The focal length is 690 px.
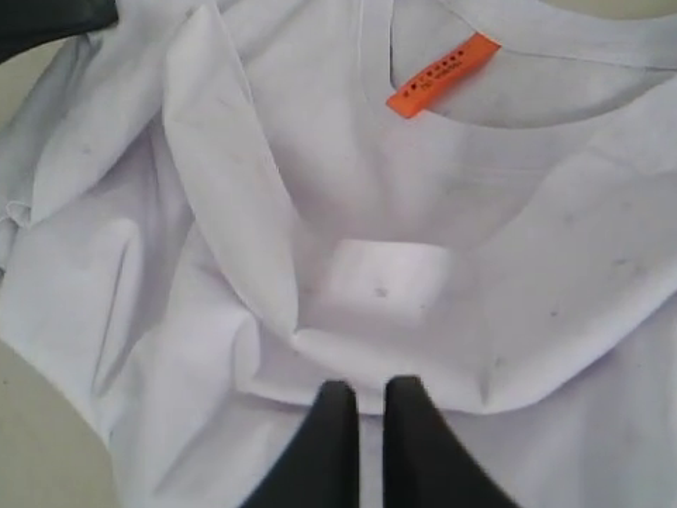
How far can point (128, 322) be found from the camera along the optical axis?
0.347 metres

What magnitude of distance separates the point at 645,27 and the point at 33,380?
0.333 m

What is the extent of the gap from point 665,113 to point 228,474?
8.37 inches

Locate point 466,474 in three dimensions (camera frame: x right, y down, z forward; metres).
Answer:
(0.016, 0.027, 0.084)

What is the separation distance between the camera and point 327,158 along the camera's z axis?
317mm

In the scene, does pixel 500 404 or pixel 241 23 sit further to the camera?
pixel 241 23

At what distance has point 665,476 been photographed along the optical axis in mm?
201

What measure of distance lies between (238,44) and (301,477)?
324mm

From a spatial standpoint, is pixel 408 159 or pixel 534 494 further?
pixel 408 159

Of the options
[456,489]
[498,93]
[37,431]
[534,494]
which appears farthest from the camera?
[37,431]

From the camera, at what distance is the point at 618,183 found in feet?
0.799

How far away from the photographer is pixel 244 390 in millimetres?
292

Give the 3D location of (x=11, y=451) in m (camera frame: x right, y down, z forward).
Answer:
(-0.166, 0.100, 0.364)

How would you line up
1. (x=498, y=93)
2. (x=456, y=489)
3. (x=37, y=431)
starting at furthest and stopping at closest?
(x=37, y=431)
(x=498, y=93)
(x=456, y=489)

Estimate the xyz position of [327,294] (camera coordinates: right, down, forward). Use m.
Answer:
(-0.005, 0.017, 0.289)

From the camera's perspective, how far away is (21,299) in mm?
350

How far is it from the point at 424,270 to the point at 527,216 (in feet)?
0.147

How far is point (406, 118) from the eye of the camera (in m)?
0.284

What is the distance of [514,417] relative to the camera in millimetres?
232

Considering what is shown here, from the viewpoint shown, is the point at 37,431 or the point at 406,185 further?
the point at 37,431

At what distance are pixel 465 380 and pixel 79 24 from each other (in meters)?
0.231

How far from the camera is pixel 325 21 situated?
1.133 feet

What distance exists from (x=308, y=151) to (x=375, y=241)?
0.063 m
